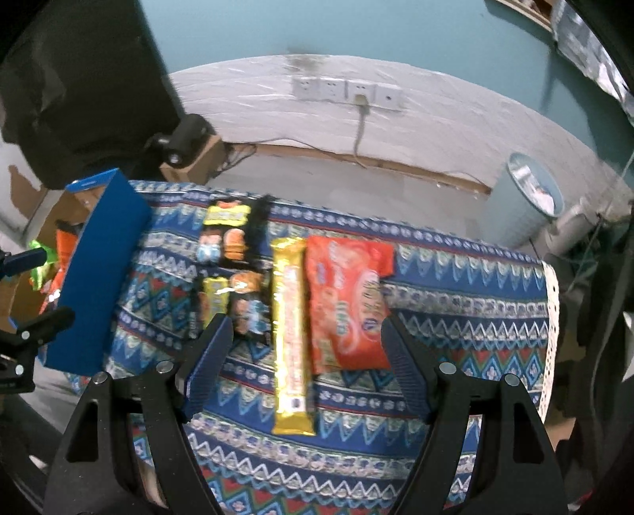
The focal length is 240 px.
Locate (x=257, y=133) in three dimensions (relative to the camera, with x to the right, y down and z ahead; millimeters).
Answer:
(-193, -483, 863)

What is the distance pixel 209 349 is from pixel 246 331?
6.75 inches

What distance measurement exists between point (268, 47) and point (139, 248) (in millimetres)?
656

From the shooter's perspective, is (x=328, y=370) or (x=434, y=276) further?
(x=434, y=276)

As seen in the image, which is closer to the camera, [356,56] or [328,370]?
[328,370]

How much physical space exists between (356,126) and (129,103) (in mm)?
792

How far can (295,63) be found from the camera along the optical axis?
1.848 ft

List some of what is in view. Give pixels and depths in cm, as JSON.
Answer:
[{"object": "red bag", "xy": [345, 305], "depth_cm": 23.6}, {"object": "long gold bar", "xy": [291, 337], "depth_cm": 23.5}]

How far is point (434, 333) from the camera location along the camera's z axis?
0.249 metres

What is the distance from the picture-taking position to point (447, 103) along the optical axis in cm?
52.5

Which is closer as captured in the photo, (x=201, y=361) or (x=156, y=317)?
(x=201, y=361)

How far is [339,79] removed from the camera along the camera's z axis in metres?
0.579

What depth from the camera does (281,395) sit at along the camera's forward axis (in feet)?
0.695

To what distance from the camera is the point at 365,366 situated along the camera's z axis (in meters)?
0.235

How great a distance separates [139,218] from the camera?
1.110 ft

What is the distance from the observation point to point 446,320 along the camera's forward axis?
0.824 ft

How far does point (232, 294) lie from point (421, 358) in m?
0.222

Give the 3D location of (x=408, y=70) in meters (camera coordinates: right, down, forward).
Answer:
(0.278, -0.509, 0.483)
